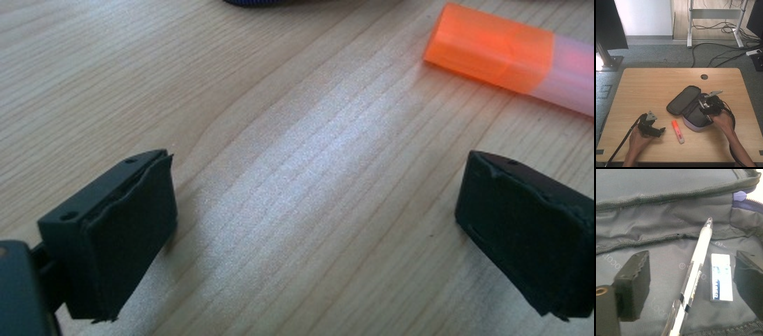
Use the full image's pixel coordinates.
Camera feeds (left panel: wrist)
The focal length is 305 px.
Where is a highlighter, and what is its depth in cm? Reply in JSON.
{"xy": [512, 57], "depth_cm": 10.6}
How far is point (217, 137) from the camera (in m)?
0.109
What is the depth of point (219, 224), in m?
0.097
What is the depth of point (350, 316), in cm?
8.7
